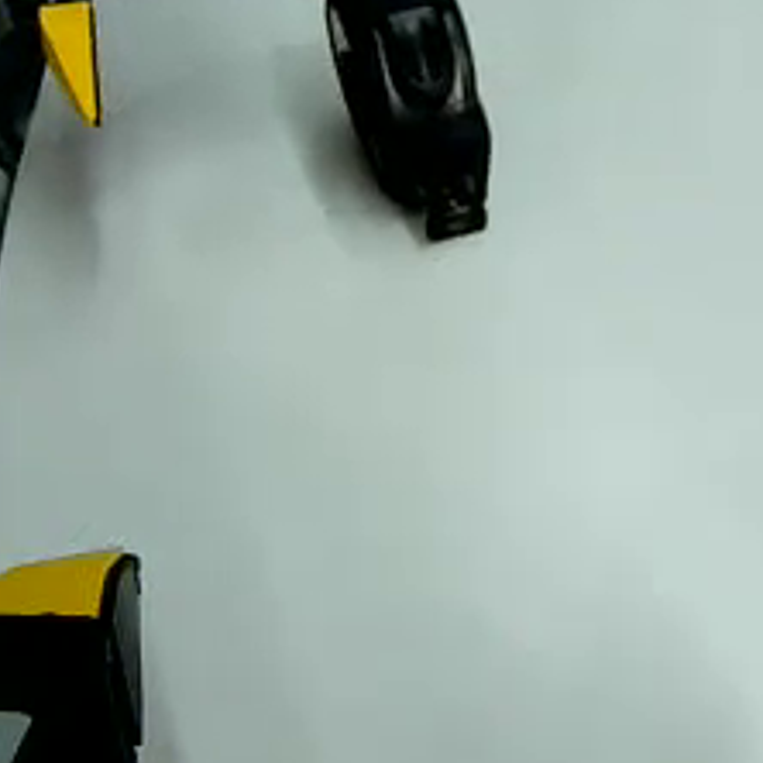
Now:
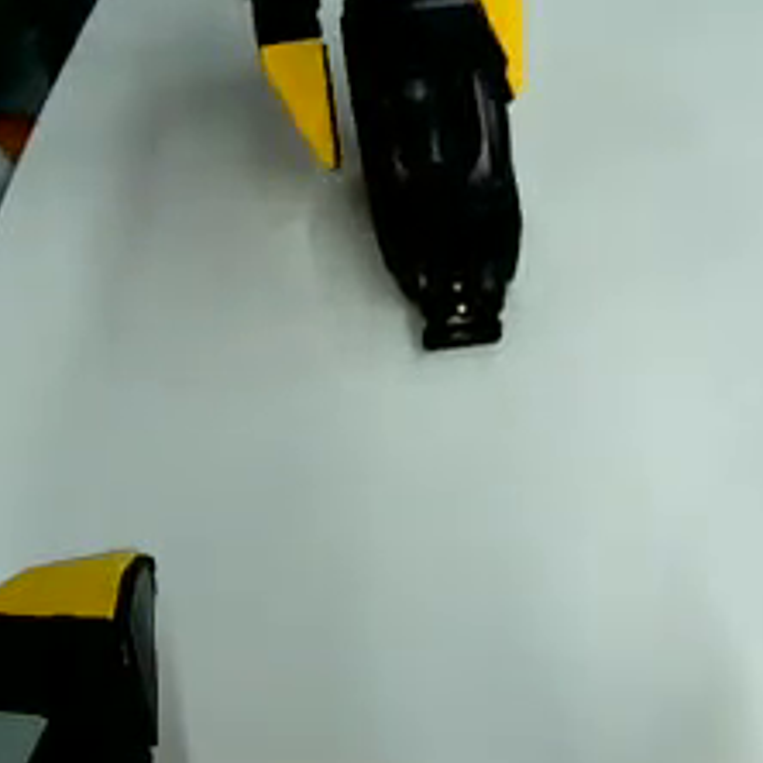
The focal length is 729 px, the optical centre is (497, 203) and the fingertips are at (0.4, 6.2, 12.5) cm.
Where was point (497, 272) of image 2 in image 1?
[476, 180]
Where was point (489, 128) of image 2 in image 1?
[462, 65]
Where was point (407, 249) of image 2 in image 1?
[401, 171]
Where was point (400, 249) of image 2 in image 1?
[395, 173]
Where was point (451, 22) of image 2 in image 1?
out of view
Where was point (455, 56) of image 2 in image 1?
[429, 5]
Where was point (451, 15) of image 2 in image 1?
out of view
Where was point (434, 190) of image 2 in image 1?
[419, 119]
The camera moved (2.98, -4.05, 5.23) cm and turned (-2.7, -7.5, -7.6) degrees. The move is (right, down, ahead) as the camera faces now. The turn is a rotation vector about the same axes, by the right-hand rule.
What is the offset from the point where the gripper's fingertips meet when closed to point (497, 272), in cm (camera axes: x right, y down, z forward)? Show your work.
Same point in image 1: (476, 180)
Lens distortion: small
Without the rotation = (476, 180) rotated by (2.7, 7.5, 7.6) degrees = (577, 149)
Disparity in y = 149 - 272 = -123 px
Pixels from centre = 149 - 203 = -54 px
Depth = (focal length * move down - pixels from centre * move ahead) / disparity = (729 * (-4.05) - (-54) * 5.23) / (-123) = (-2952.45 - (-282.42)) / (-123) = -2670.03 / (-123) = 21.7 cm
Right of the camera = (x - centre x) * depth / focal length = (497 - 497) * 21.7 / 729 = 0.0 cm
Down from the camera = (y - centre y) * depth / focal length = (272 - 203) * 21.7 / 729 = 2.1 cm
From the fingertips = (right, down, depth) - fingertips = (0.0, 2.1, 21.7) - (0.4, 6.2, 12.5) = (-0.4, -4.1, 9.2) cm
Would the fingertips close on that exact spot? no
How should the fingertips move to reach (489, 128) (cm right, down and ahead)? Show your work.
Same point in image 1: (462, 65)
Lens distortion: small
Without the rotation = (462, 65) rotated by (2.7, 7.5, 7.6) degrees = (579, 31)
Disparity in y = 31 - 128 = -97 px
Pixels from centre = 31 - 203 = -172 px
Depth = (focal length * move down - pixels from centre * move ahead) / disparity = (729 * (-4.05) - (-172) * 5.23) / (-97) = (-2952.45 - (-899.56)) / (-97) = -2052.89 / (-97) = 21.2 cm
Right of the camera = (x - centre x) * depth / focal length = (489 - 497) * 21.2 / 729 = -0.2 cm
Down from the camera = (y - centre y) * depth / focal length = (128 - 203) * 21.2 / 729 = -2.2 cm
From the fingertips = (right, down, depth) - fingertips = (-0.2, -2.2, 21.2) - (0.4, 6.2, 12.5) = (-0.6, -8.4, 8.7) cm
Would the fingertips close on that exact spot? no
